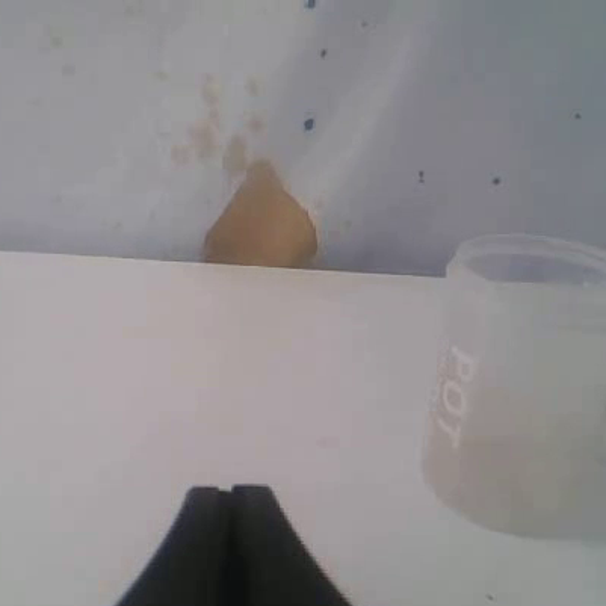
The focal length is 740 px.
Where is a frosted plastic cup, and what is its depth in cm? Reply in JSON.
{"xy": [546, 316], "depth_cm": 34.6}
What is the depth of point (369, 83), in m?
0.61
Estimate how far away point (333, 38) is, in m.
0.60
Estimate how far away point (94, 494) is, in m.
0.39
